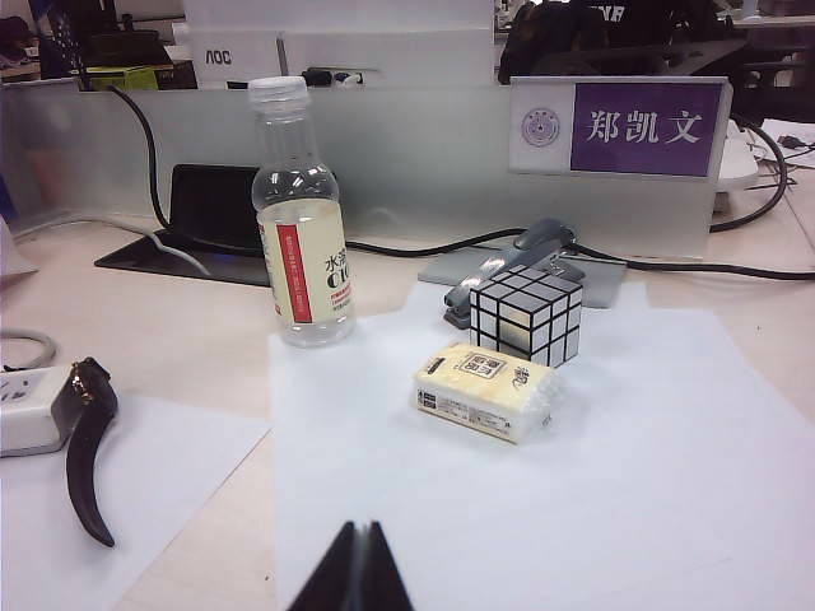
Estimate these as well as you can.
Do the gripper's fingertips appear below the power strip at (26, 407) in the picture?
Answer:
Yep.
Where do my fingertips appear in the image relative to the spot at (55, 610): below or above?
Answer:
In the image, the fingertips are above the spot at (55, 610).
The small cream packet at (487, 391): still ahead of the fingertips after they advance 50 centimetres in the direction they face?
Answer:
nope
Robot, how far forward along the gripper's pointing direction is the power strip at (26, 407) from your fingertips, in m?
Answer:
Projected onto the approach axis, the distance from the fingertips to the power strip at (26, 407) comes to 0.209 metres.
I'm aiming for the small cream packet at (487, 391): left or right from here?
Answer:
In the photo, the small cream packet at (487, 391) is found to the right of the gripper.
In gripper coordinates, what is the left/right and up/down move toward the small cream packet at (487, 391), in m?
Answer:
The in-plane displacement from the gripper axis to the small cream packet at (487, 391) amounts to 0.049 metres right and 0.150 metres down.
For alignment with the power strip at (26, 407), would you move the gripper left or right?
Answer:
To bring the tool in line with the power strip at (26, 407), nudge it left.
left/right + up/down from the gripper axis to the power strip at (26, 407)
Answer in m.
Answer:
To center the power strip at (26, 407) on the tool axis, the gripper moves 0.239 metres left and 0.164 metres down.
